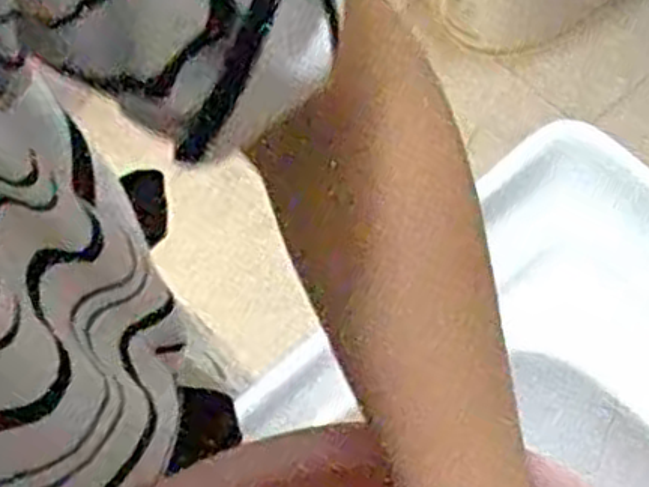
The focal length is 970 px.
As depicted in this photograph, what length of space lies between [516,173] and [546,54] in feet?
4.254

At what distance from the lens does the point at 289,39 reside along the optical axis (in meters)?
0.288

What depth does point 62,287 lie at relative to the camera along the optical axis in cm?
33.6

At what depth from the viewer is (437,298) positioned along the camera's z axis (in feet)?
1.120

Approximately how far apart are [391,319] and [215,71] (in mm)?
107

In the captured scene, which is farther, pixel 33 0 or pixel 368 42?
pixel 368 42

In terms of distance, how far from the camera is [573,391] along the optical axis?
1.881 feet

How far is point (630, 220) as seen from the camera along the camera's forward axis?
0.588 meters

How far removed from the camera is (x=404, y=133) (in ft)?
1.064

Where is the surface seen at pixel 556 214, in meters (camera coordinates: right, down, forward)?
(0.146, -0.019, 0.602)

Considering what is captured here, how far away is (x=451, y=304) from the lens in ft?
1.127

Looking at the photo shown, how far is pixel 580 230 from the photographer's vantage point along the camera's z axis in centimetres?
59.5

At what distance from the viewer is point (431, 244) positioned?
33.3 centimetres

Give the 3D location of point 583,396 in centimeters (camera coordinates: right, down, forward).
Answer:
(15.7, 9.2, 57.1)

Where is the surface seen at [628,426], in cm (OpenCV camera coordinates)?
(18.2, 10.9, 55.9)

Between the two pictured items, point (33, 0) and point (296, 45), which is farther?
point (296, 45)

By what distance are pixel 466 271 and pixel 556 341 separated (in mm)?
258

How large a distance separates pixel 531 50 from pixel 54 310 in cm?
159.3

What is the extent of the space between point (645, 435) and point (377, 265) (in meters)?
0.295

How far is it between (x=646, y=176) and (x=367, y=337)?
1.018 ft
